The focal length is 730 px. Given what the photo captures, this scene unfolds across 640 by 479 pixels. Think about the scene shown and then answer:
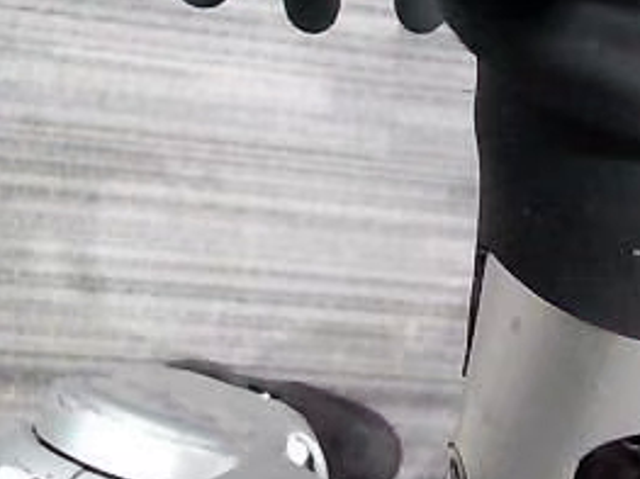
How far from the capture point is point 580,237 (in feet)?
0.209

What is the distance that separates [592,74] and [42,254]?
1.813ft

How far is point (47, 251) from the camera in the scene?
1.839ft

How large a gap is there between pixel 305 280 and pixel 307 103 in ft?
0.477

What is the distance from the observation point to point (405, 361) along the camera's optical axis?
0.577m

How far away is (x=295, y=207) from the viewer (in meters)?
0.588

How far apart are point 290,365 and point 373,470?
0.100 metres

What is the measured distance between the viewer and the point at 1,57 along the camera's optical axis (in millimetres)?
576

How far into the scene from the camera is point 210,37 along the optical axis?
23.49 inches

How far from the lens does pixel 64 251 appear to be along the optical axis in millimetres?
562

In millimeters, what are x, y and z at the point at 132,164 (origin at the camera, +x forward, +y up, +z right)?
(576, 59, -142)

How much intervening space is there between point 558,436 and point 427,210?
0.525 metres

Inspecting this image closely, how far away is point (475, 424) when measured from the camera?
0.088 meters

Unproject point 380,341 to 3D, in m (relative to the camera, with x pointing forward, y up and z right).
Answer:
(0.578, -0.079, 0.049)

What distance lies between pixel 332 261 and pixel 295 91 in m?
0.143

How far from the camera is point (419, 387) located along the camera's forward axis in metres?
0.575

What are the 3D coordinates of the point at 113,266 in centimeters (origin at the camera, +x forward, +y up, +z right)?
(56.4, -1.9, -15.2)

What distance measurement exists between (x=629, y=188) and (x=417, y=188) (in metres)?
0.544
